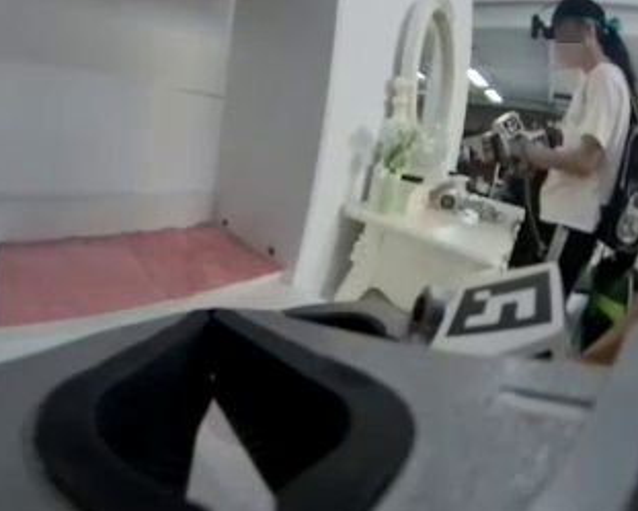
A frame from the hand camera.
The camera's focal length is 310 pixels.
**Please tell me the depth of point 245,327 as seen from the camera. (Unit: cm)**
The camera is 10.3 centimeters from point 245,327.

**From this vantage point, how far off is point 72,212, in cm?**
Approximately 37.2 centimeters.

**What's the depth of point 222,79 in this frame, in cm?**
49.9 centimeters.

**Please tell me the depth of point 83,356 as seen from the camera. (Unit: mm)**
It's roughly 68 millimeters from the lens.

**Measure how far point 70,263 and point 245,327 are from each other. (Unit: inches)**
Roughly 14.7 inches in a straight line.

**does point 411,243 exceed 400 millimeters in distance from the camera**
Yep

